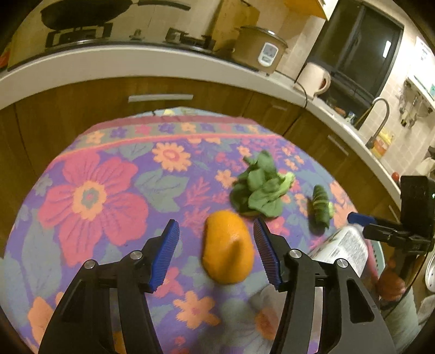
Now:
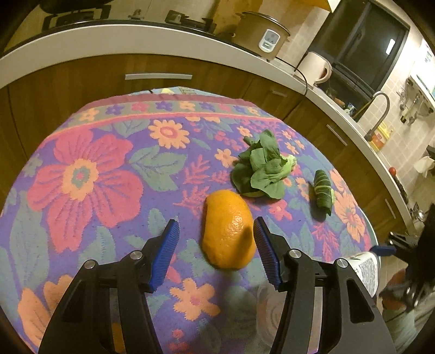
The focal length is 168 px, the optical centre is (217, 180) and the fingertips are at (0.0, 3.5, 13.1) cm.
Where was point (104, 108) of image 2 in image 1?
[109, 131]
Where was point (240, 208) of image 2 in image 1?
[238, 227]
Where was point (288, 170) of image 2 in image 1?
[286, 188]
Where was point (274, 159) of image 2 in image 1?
[271, 179]
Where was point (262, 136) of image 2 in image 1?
[260, 156]
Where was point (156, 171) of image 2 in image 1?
[160, 194]
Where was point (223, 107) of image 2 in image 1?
[223, 127]
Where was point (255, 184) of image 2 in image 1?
[253, 204]
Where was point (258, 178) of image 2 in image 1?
[256, 198]
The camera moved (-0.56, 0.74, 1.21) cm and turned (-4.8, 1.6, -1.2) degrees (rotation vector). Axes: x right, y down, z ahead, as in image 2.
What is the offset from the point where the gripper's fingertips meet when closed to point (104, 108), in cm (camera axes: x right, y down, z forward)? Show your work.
Match in image 1: (109, 131)
Lens distortion: too large to triangulate
Estimated depth ≈ 17.8 cm
Right of the camera ≈ -15.7 cm
Down from the camera ≈ -10.0 cm
Offset = (right, down, depth) − fingertips = (-15.7, -10.0, 17.8) − (0.0, 3.5, 13.1) = (-15.7, -13.5, 4.7) cm
Between the fingers? no
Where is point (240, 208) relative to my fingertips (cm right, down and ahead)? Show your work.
Match in image 1: (238, 227)
Lens distortion: small
Corrected for the turn = (238, 227) rotated by (4.8, -1.6, 1.2) degrees = (232, 212)
Shift in x = 232 − 240 = -8 px, too small to triangulate
Estimated depth ≈ 13.6 cm
Right of the camera = (x − centre x) × depth ÷ focal length = (240 − 217) × 13.6 ÷ 168 = 1.9 cm
Down from the camera = (y − centre y) × depth ÷ focal length = (208 − 180) × 13.6 ÷ 168 = 2.3 cm
Offset = (right, down, depth) − fingertips = (1.9, 2.3, 13.6) − (0.0, 3.5, 13.1) = (1.9, -1.2, 0.5) cm
Between the fingers? maybe
